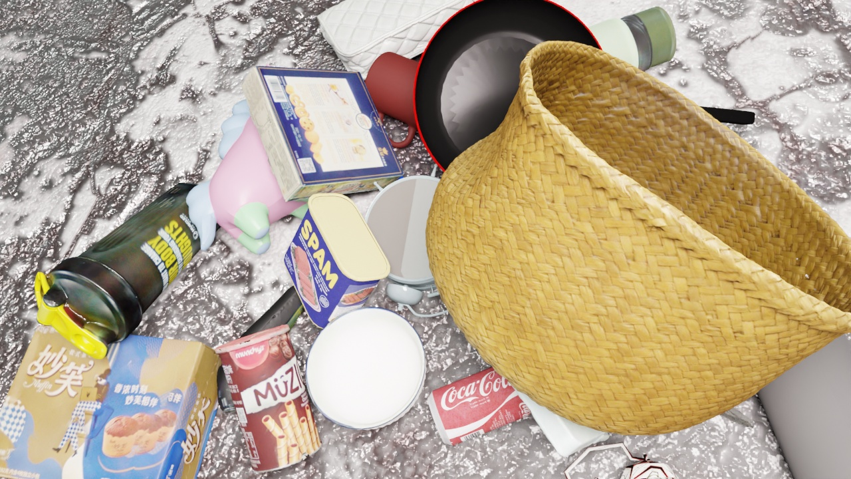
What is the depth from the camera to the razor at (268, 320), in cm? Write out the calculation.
Opposite edges: (297, 292), (219, 404)
Physical size across the view ≈ 14.5 cm
Size in pixels = √((297 - 219)² + (404 - 292)²) = 136 px
Focal length ≈ 610 px
Distance from the camera = focal length · physical size / size in pixels = 610 · 14.5 / 136 = 65.0 cm
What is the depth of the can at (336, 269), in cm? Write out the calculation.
Opposite edges: (308, 199), (365, 302)
Physical size across the view ≈ 12.4 cm
Size in pixels = √((365 - 308)² + (302 - 199)²) = 118 px
Distance from the camera = focal length · physical size / size in pixels = 610 · 12.4 / 118 = 64.1 cm
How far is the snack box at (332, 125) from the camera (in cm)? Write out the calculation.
Opposite edges: (292, 68), (343, 194)
Physical size across the view ≈ 15.2 cm
Size in pixels = √((343 - 292)² + (194 - 68)²) = 136 px
Distance from the camera = focal length · physical size / size in pixels = 610 · 15.2 / 136 = 68.2 cm
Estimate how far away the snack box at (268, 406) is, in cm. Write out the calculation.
Opposite edges: (250, 334), (291, 465)
Physical size across the view ≈ 13.1 cm
Size in pixels = √((291 - 250)² + (465 - 334)²) = 137 px
Distance from the camera = focal length · physical size / size in pixels = 610 · 13.1 / 137 = 58.3 cm
